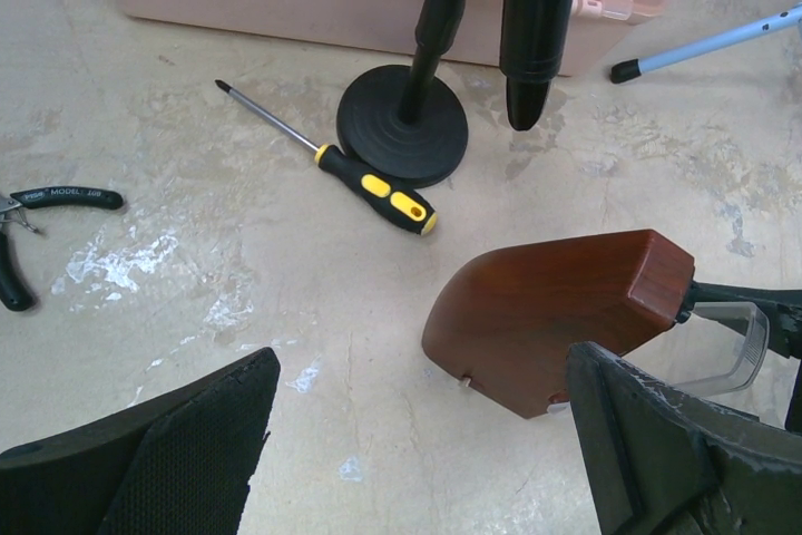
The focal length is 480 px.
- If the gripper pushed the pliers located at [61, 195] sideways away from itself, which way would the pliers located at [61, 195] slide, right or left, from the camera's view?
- Left
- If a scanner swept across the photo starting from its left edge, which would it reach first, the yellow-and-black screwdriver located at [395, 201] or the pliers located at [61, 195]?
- The pliers
